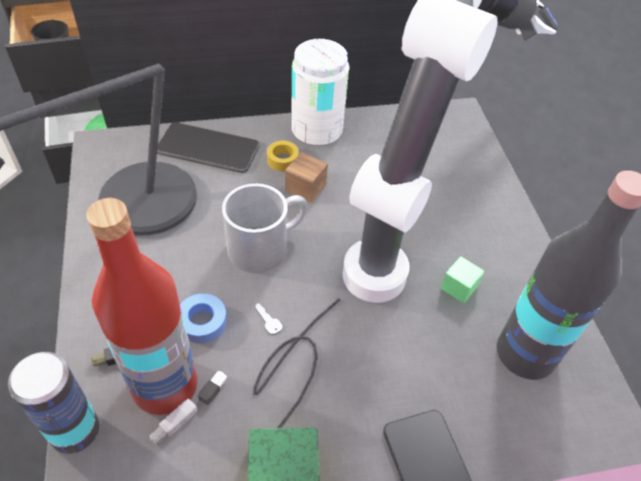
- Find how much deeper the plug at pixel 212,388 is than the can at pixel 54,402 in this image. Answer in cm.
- 12.8 centimetres
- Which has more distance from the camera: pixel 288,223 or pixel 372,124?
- Pixel 372,124
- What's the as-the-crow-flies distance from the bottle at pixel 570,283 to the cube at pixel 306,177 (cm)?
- 40.3 centimetres
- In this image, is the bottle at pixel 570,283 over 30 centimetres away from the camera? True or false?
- True
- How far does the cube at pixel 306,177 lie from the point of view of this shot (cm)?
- 87.6 centimetres
